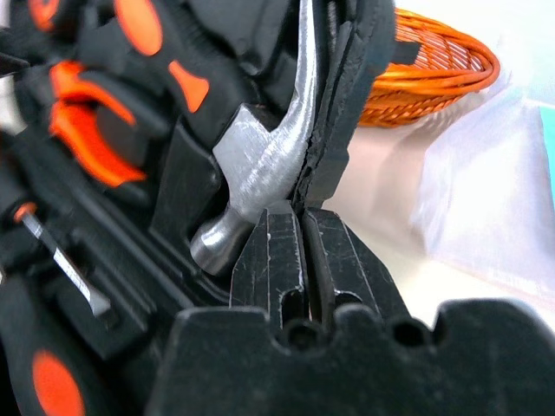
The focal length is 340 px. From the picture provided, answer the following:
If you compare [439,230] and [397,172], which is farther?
[397,172]

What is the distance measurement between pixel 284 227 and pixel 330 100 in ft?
0.134

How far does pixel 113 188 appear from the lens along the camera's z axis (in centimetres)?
17.3

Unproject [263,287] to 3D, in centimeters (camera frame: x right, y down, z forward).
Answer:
(-0.2, 1.6, 6.7)

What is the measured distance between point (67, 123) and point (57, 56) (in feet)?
0.149

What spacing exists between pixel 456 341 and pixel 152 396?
4.7cm

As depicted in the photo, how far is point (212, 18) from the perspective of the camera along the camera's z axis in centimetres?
12.7

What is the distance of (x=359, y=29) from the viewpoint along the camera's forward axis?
0.093m

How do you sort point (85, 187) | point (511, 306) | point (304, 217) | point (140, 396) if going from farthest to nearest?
point (85, 187), point (140, 396), point (304, 217), point (511, 306)

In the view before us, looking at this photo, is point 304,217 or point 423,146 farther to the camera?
point 423,146

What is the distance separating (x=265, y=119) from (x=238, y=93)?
0.016 m

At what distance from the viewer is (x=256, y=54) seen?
4.66 inches

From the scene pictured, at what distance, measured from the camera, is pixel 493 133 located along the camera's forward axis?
0.307m

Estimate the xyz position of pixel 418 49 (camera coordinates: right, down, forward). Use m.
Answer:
(0.050, -0.055, 0.120)

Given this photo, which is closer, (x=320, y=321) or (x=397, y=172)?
(x=320, y=321)

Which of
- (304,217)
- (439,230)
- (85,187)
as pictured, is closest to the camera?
(304,217)

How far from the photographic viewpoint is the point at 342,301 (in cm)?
6.5

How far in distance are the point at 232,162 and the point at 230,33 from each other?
0.153ft

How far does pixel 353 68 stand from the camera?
95 millimetres

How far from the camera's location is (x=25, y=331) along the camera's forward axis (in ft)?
0.443

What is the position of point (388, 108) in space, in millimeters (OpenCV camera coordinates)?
(98, -85, 299)

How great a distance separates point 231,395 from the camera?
0.159 ft

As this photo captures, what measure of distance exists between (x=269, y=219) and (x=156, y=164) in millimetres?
98
